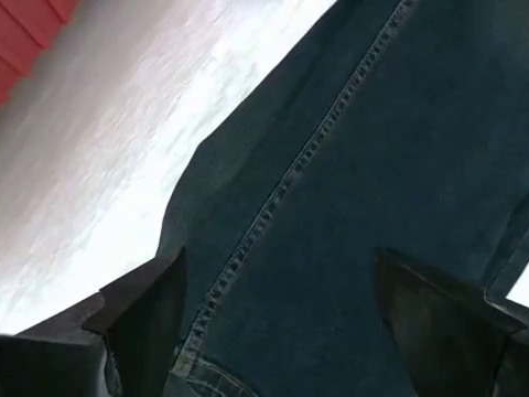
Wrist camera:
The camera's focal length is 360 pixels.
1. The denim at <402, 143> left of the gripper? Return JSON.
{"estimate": false}
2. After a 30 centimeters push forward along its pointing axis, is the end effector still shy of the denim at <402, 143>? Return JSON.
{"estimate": false}
